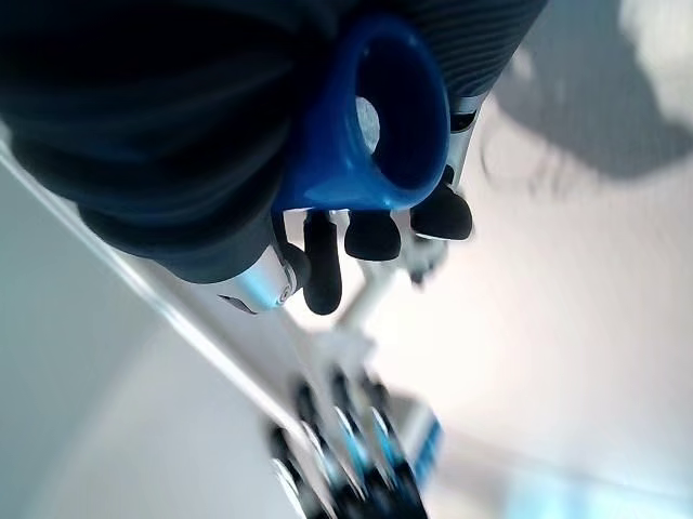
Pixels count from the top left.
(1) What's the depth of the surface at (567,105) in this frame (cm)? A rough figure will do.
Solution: 48 cm
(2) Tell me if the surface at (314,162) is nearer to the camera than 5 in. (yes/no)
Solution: Yes
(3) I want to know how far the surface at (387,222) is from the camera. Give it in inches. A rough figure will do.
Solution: 5 in
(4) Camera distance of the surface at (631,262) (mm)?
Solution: 562 mm
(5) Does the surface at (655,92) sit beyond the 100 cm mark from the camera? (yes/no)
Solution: No
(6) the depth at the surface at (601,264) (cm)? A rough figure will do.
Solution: 59 cm
